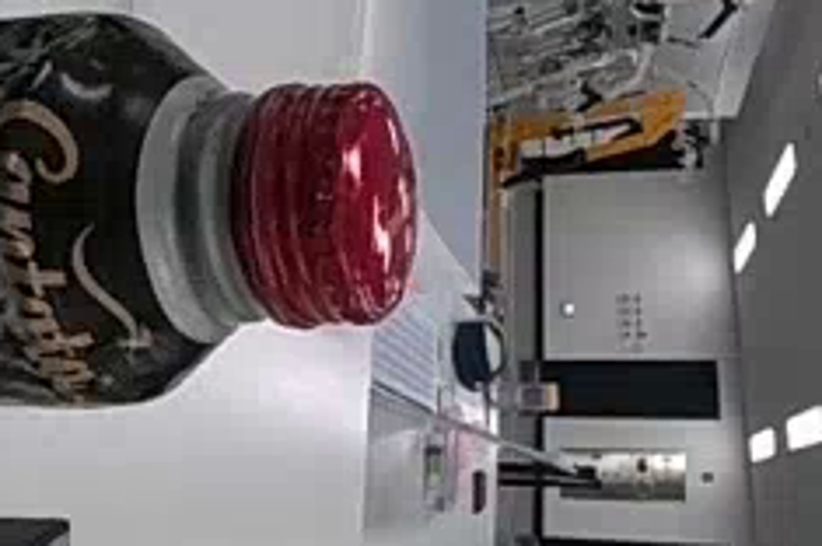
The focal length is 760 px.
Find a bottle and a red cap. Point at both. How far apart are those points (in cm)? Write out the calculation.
Bottle: pixel (71, 208), depth ≈ 10.1 cm
Red cap: pixel (323, 215), depth ≈ 10.4 cm
Offset across the image ≈ 3.3 cm
Depth offset = 10.4 − 10.1 = 0.3 cm
Total distance = √(offset across the image² + depth offset²) = √(3.3² + 0.3²) = 3.3 cm
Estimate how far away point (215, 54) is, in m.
0.263
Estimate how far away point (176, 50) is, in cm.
12.3
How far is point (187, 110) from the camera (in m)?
0.112
